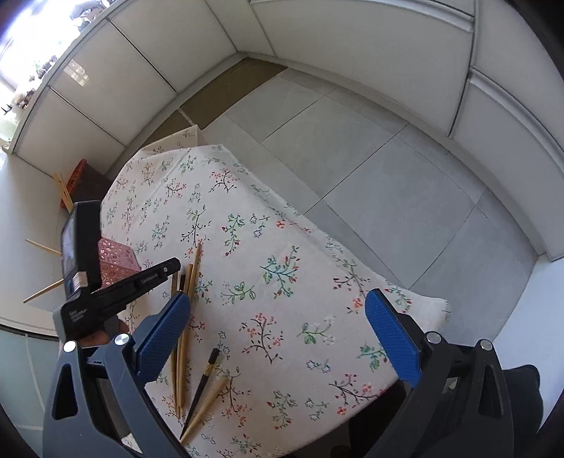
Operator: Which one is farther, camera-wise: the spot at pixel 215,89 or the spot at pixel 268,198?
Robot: the spot at pixel 215,89
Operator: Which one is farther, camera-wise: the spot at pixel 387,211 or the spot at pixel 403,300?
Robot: the spot at pixel 387,211
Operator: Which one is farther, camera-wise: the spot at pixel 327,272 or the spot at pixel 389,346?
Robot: the spot at pixel 327,272
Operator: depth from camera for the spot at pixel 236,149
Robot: 69.7 cm
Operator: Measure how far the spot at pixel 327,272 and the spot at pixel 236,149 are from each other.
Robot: 61.4 cm
